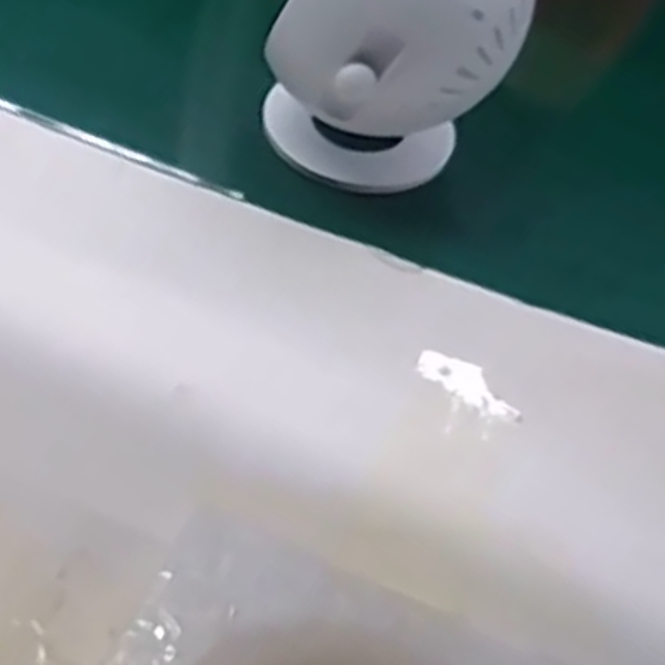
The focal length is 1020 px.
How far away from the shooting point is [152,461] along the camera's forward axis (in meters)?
0.370

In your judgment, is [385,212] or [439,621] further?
[385,212]

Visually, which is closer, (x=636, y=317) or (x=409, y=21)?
(x=409, y=21)

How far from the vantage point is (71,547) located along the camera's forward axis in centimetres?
34.1

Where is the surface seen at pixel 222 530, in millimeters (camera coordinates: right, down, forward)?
(-35, 62, 319)

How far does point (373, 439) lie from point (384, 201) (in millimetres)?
148

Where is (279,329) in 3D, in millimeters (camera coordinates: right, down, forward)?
(-22, -1, 419)

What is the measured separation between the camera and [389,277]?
44.7 centimetres

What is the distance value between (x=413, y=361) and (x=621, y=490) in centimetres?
9.0

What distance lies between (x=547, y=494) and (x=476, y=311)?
88mm

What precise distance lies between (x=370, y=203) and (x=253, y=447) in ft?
0.537

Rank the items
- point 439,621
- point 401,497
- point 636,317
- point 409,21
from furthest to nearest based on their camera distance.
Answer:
point 636,317 → point 409,21 → point 401,497 → point 439,621

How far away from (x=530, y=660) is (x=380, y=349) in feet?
0.484

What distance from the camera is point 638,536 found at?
38.7cm

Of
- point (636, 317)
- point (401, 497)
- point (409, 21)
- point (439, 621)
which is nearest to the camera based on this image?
point (439, 621)

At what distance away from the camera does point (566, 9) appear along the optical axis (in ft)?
2.427

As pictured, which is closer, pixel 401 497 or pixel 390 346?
pixel 401 497

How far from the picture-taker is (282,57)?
1.461 ft

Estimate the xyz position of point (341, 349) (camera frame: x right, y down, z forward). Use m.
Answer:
(0.002, 0.007, 0.419)

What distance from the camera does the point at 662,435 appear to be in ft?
1.377

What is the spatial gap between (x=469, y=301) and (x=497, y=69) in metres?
0.096

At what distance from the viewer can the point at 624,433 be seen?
0.417m

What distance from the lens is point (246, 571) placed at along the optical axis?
12.22 inches
